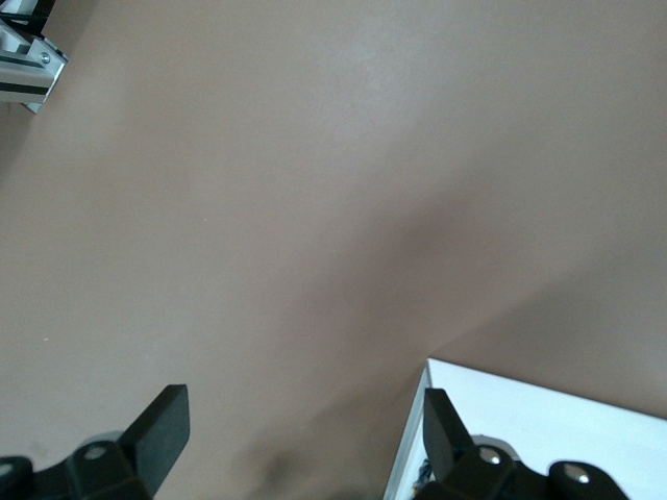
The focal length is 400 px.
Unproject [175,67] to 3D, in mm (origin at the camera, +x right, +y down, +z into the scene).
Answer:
(-181, -208, 451)

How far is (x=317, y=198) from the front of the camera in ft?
1.561

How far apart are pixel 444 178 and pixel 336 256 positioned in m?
0.156

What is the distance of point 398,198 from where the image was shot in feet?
1.522

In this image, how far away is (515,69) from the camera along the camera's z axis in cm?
40.9

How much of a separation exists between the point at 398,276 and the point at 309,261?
0.111m

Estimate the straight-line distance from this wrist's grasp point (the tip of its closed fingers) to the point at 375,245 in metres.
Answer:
0.332

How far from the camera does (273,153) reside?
46.6 cm

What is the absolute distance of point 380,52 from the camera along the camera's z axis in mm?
421

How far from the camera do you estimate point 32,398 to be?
2.054 ft

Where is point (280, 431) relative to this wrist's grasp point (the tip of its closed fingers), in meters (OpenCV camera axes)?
(-0.070, 0.203, 0.421)

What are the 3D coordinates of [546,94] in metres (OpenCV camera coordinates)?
(0.217, -0.163, 0.413)

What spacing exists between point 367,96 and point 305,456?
1.651ft

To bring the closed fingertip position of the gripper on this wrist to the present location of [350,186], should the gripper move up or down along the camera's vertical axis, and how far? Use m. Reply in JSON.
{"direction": "up", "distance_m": 0.134}

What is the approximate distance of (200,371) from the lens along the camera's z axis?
57.0 centimetres

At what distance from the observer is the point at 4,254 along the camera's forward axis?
553 millimetres

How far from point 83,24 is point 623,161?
2.003 ft

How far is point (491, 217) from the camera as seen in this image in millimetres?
457

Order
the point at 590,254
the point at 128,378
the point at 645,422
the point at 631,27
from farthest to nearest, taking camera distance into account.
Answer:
the point at 128,378 → the point at 645,422 → the point at 590,254 → the point at 631,27

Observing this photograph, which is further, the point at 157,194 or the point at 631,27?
the point at 157,194

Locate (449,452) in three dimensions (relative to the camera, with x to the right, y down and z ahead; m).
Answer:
(0.033, 0.058, 0.115)

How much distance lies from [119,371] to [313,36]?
526 mm

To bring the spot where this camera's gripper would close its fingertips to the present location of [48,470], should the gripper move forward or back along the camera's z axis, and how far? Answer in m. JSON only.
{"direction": "back", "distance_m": 0.059}

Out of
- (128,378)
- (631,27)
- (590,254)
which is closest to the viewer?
(631,27)

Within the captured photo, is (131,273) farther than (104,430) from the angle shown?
No

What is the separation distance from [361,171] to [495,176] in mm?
148

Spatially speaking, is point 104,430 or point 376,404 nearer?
point 376,404
